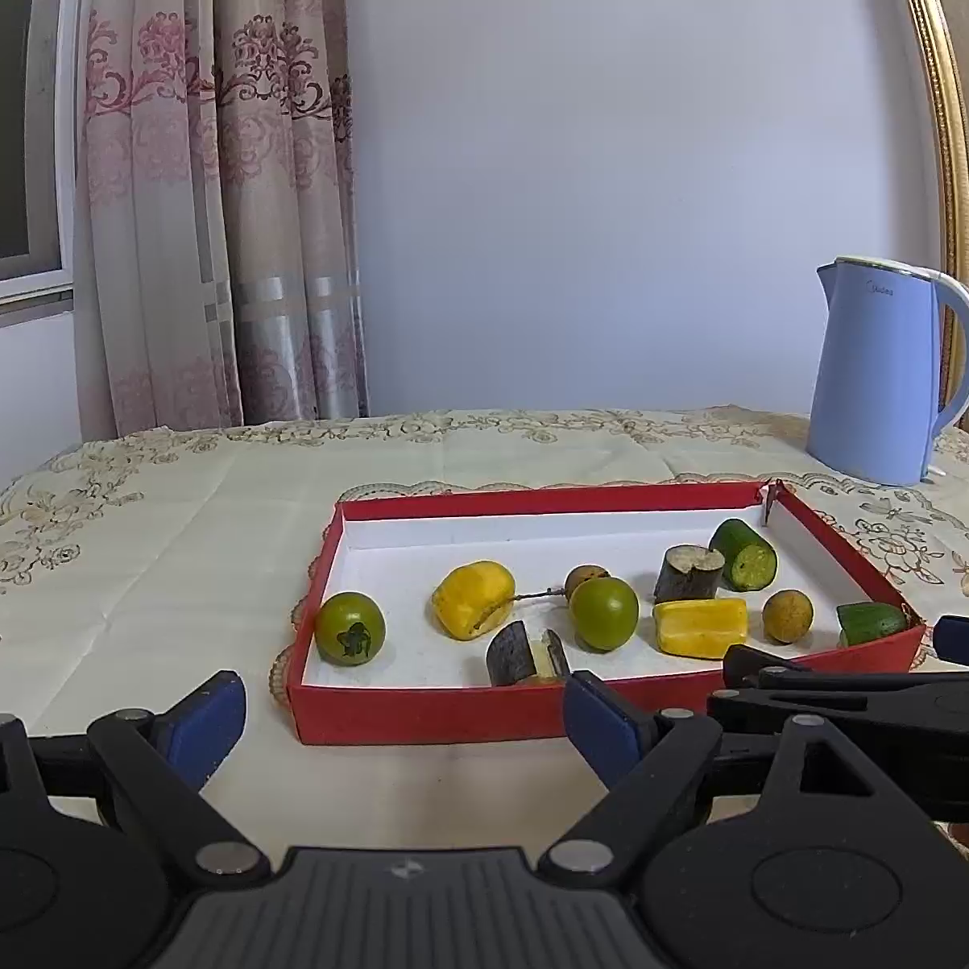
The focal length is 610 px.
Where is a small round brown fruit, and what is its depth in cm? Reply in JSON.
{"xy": [582, 572], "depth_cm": 31.6}
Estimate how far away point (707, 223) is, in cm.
96.4
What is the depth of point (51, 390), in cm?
87.0
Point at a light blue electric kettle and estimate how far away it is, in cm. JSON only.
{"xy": [878, 420], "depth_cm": 47.0}
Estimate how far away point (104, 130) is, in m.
0.692
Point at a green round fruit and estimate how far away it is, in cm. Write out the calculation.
Pixel: (345, 631)
Edge pixels: (349, 592), (349, 665)
Size in the image = 665 − 592 = 73 px
Physical size ≈ 3.5 cm
Distance = focal length × physical size ÷ size in the image = 610 × 3.5 ÷ 73 = 29.2 cm
